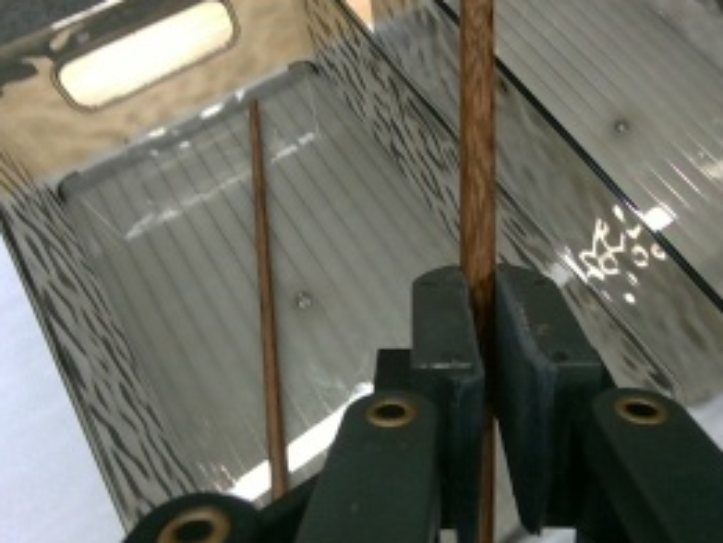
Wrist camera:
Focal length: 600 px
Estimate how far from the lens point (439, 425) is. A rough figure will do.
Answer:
7 centimetres
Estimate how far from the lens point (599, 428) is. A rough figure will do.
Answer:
7 centimetres
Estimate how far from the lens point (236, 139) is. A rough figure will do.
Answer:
32 centimetres
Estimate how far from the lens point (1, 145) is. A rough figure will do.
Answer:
27 centimetres
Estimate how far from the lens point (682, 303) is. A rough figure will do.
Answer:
20 centimetres
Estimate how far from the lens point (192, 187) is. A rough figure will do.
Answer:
31 centimetres
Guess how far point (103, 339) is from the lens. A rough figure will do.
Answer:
25 centimetres
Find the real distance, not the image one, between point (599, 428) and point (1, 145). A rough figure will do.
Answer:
28 centimetres
